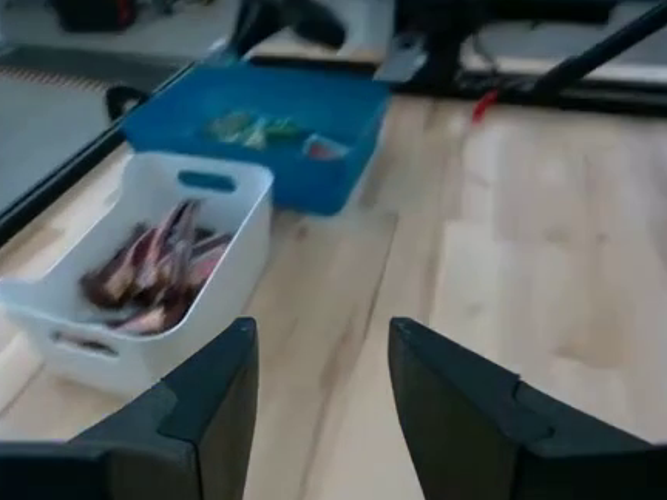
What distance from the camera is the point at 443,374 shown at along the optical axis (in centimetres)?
8.0

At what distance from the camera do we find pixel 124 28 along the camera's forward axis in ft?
12.27

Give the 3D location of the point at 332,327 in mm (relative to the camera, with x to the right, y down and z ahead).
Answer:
(-2, 60, 390)

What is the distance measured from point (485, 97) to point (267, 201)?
1.368 feet

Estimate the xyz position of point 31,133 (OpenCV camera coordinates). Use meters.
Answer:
(-1.591, -0.616, 2.468)

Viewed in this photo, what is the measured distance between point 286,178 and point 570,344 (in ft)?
0.90

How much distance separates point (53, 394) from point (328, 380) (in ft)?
0.64

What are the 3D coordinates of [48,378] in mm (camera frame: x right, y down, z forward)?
(-208, 94, 342)

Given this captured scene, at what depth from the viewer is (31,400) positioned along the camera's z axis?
32.9 cm

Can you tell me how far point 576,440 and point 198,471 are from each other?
0.146 ft

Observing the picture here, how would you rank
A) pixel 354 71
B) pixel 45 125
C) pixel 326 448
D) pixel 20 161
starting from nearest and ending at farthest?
pixel 326 448 → pixel 354 71 → pixel 20 161 → pixel 45 125

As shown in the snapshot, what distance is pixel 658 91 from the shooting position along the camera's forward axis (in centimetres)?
68.7

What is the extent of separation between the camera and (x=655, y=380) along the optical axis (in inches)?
14.26

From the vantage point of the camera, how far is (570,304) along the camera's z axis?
0.42 m

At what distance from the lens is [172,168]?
0.43 meters

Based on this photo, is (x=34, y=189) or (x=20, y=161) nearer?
(x=34, y=189)

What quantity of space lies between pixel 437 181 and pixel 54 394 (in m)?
0.42

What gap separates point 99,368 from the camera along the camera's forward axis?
31.1 cm

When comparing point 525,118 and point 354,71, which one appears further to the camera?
point 354,71

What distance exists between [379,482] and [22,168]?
97.15 inches

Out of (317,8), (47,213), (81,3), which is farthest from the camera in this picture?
(81,3)

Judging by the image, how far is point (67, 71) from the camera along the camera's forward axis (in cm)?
311.2

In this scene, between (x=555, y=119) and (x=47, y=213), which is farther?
(x=555, y=119)
